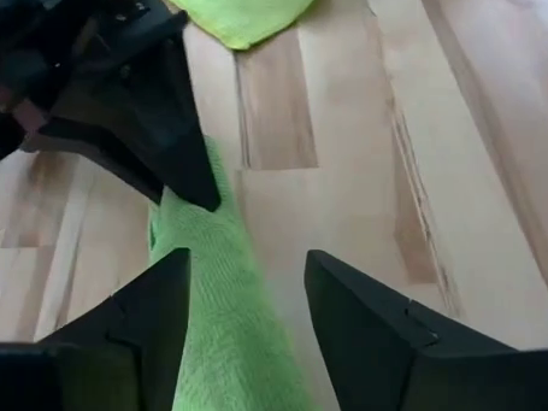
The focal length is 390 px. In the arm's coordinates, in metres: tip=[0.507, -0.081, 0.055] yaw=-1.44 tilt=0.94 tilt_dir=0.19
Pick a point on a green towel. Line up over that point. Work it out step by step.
Green towel: pixel (242, 10)
Spot straight below the gripper: (257, 329)
Error right in the picture ≈ 0.002 m
Error up in the picture ≈ 0.204 m
Picture right, in the arm's axes = (cos(yaw), sin(yaw)) = (cos(-1.44), sin(-1.44)) = (0.130, -0.991)
Picture up, in the arm's axes = (-sin(yaw), cos(yaw)) = (0.991, 0.130)
Move = error right · picture right + error up · picture up = 0.002 · (0.130, -0.991) + 0.204 · (0.991, 0.130) = (0.202, 0.025) m
New position = tip + move = (0.507, -0.081) + (0.202, 0.025) = (0.709, -0.056) m
Distance to move = √(0.202² + 0.025²) = 0.204 m
Lined up before the move (within 0.02 m)? 0.204 ≥ 0.02, so no
